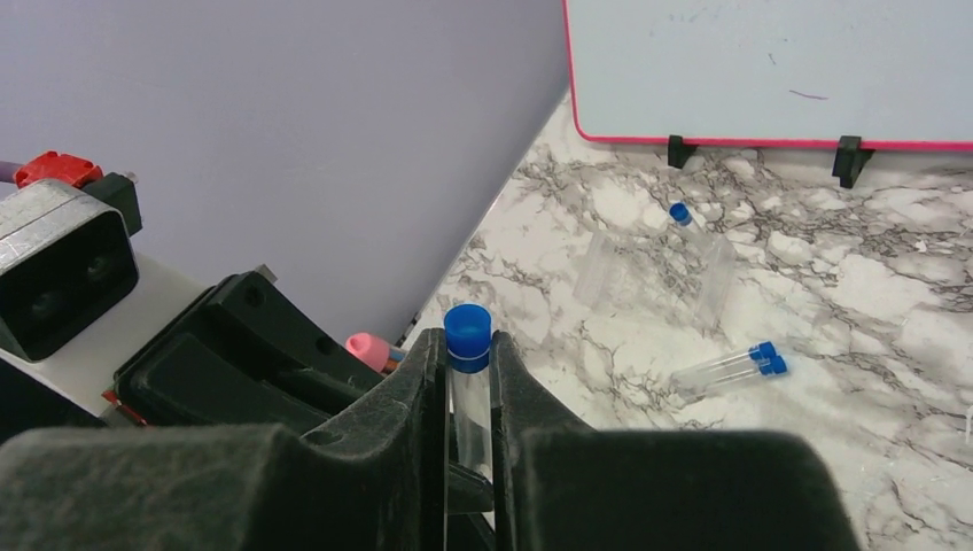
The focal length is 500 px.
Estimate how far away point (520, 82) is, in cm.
70.9
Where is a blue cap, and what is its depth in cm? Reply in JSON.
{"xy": [467, 316], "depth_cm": 13.5}
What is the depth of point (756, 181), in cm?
45.0
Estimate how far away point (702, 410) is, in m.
0.403
